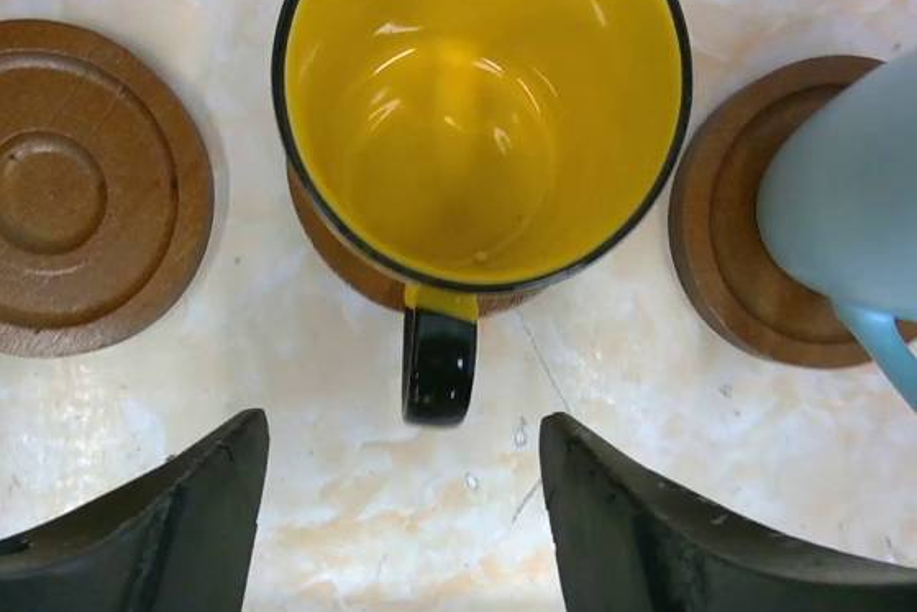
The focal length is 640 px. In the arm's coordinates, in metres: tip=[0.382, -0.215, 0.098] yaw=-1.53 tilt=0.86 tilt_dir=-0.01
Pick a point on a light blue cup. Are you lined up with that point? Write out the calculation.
Light blue cup: at (839, 189)
Where the gripper would land if it went straight down: (403, 425)
Gap right in the picture: about 0.123 m
Gap up in the picture: about 0.062 m
Picture right, in the arm's axes = (cos(yaw), sin(yaw)) = (cos(-1.53), sin(-1.53)) = (0.041, -0.999)
Picture up, in the arm's axes = (-sin(yaw), cos(yaw)) = (0.999, 0.041)
Move = gap right * picture right + gap up * picture up = 0.123 * (0.041, -0.999) + 0.062 * (0.999, 0.041) = (0.067, -0.120) m
Target = tip + move = (0.382, -0.215) + (0.067, -0.120) = (0.449, -0.335) m
Length of the move = sqrt(0.067^2 + (-0.120)^2) = 0.137 m
Lined up (within 0.02 m)? 0.137 >= 0.02, so no
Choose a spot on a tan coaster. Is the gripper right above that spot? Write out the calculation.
Tan coaster: at (40, 181)
Where the gripper would land if it went straight down: (403, 425)
Gap right in the picture: about -0.118 m
Gap up in the picture: about 0.075 m
Picture right, in the arm's axes = (cos(yaw), sin(yaw)) = (cos(-1.53), sin(-1.53)) = (0.041, -0.999)
Picture up, in the arm's axes = (-sin(yaw), cos(yaw)) = (0.999, 0.041)
Move = gap right * picture right + gap up * picture up = -0.118 * (0.041, -0.999) + 0.075 * (0.999, 0.041) = (0.070, 0.121) m
Target = tip + move = (0.382, -0.215) + (0.070, 0.121) = (0.452, -0.094) m
Length of the move = sqrt(0.070^2 + 0.121^2) = 0.140 m
Lined up (within 0.02 m)? 0.140 >= 0.02, so no
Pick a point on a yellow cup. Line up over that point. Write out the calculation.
Yellow cup: at (481, 107)
Where the gripper would land if it went straight down: (403, 425)
Gap right in the picture: about 0.028 m
Gap up in the picture: about 0.095 m
Picture right, in the arm's axes = (cos(yaw), sin(yaw)) = (cos(-1.53), sin(-1.53)) = (0.041, -0.999)
Picture up, in the arm's axes = (-sin(yaw), cos(yaw)) = (0.999, 0.041)
Move = gap right * picture right + gap up * picture up = 0.028 * (0.041, -0.999) + 0.095 * (0.999, 0.041) = (0.096, -0.024) m
Target = tip + move = (0.382, -0.215) + (0.096, -0.024) = (0.478, -0.239) m
Length of the move = sqrt(0.096^2 + (-0.024)^2) = 0.099 m
Lined up to begin with (within 0.02 m)? 0.099 >= 0.02, so no
